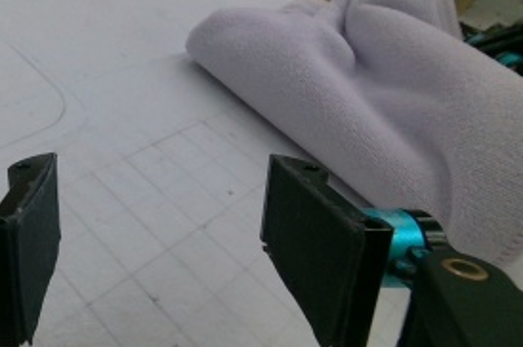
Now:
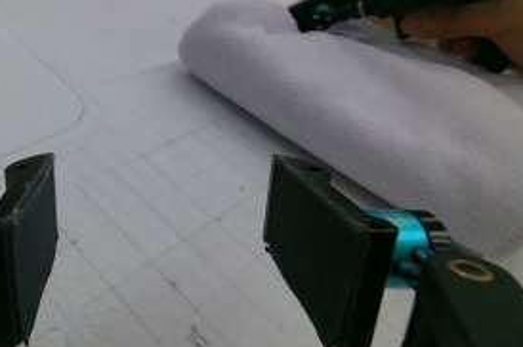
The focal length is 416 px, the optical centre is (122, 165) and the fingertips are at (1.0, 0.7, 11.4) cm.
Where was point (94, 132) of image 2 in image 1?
[74, 132]
